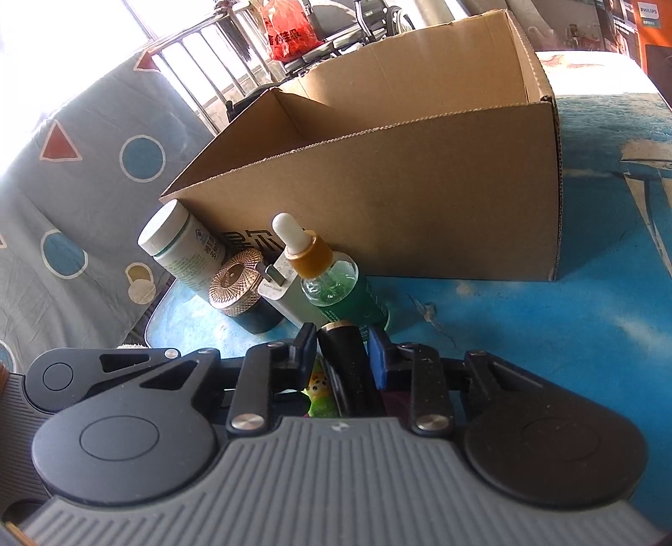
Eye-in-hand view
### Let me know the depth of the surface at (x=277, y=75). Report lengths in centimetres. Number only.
177.7

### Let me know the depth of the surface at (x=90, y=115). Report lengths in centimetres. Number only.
92.3

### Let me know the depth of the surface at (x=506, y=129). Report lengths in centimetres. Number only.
10.4

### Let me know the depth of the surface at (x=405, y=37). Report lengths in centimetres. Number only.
26.4

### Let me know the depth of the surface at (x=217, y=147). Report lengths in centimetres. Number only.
32.4

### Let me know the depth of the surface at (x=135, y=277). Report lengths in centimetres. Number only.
115.1

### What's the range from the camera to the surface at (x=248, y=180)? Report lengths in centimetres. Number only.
19.3

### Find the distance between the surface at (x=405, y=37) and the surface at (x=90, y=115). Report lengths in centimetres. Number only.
137.3

